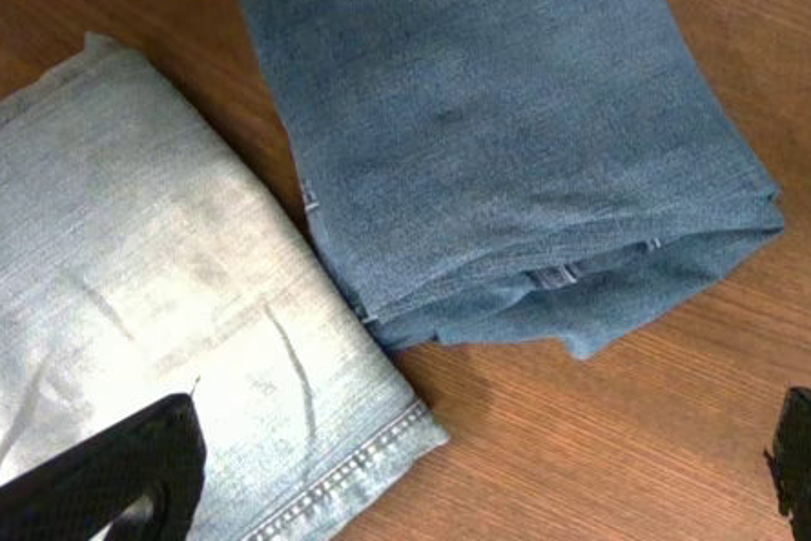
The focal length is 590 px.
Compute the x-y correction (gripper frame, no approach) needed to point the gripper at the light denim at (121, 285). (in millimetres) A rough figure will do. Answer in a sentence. The sideways and vertical offset from the gripper's axis to the light denim at (121, 285) is 163 millimeters left and 69 millimeters down.
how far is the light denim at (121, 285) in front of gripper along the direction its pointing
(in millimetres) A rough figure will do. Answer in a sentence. In the pointing direction, the distance still to close between the jaws and the light denim at (121, 285) is 146 millimeters.
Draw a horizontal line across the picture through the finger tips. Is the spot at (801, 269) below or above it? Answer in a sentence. In the picture, the spot at (801, 269) is above the finger tips.
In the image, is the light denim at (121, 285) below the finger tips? No.
